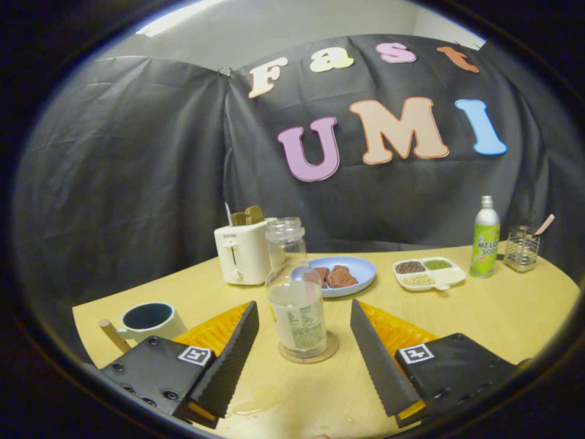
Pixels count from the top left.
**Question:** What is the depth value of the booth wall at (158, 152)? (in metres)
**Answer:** 0.768 m

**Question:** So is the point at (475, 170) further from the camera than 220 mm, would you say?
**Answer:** yes

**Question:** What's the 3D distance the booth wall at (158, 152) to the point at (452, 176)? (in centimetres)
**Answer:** 128.7 cm

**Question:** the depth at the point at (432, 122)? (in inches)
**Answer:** 21.8 in

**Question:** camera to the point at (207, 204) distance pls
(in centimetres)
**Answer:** 99.7 cm

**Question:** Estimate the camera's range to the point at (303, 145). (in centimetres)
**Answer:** 87.5 cm

